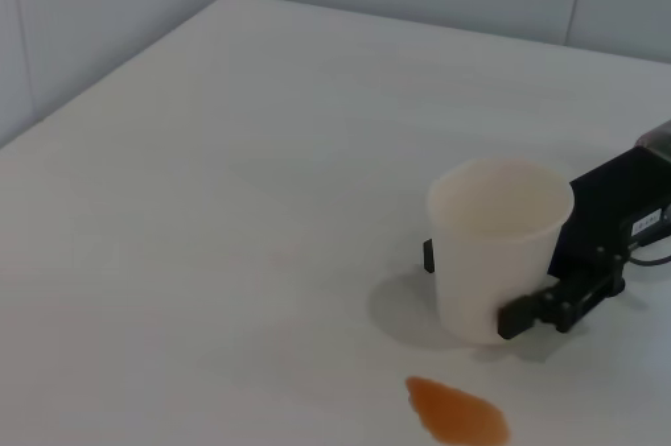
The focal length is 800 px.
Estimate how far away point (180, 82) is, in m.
0.688
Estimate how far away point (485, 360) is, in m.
0.429
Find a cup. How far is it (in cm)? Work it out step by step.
Position in the image: (497, 260)
Edges: (449, 332), (516, 158)
Size in pixels = sqrt((516 - 449)**2 + (332 - 158)**2) = 186 px
Real size ~ 9.7 cm
Distance = focal length * real size / size in pixels = 800 * 9.7 / 186 = 41.7 cm
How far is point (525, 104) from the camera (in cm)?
71.5
